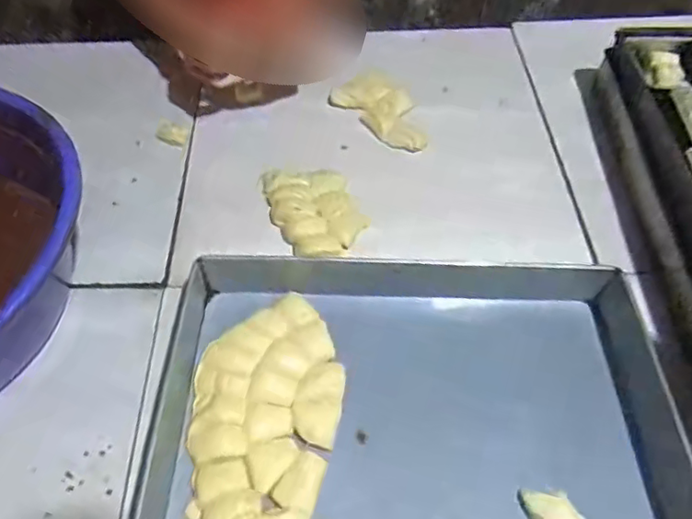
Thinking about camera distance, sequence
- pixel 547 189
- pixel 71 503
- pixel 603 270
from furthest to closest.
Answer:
pixel 547 189, pixel 603 270, pixel 71 503

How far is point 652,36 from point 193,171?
0.651 m

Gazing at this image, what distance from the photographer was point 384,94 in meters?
0.813

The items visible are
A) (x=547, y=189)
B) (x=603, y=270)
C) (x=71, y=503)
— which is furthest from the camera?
(x=547, y=189)

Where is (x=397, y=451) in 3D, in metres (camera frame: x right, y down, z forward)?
(0.048, 0.182, 0.543)

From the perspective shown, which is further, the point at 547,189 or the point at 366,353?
the point at 547,189

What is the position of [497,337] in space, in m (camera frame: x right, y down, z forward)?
(0.148, 0.076, 0.570)

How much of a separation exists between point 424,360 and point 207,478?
0.770ft

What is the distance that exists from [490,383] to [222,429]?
10.15 inches

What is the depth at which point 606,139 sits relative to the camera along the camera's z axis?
2.597 ft

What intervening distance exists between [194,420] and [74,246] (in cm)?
26.7

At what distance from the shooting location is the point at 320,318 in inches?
24.05

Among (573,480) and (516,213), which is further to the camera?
(516,213)

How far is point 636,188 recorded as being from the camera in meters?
0.723

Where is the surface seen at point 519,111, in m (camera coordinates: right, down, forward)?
(0.243, -0.208, 0.816)

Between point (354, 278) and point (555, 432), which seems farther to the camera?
point (354, 278)

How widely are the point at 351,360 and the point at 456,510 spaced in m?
0.169

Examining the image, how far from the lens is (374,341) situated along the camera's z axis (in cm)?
59.3

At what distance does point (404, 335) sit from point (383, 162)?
316mm

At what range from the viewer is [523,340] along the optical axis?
0.569 metres

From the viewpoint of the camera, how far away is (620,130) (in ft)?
2.497

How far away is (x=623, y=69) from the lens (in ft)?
2.480

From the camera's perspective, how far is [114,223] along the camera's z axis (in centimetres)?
68.8
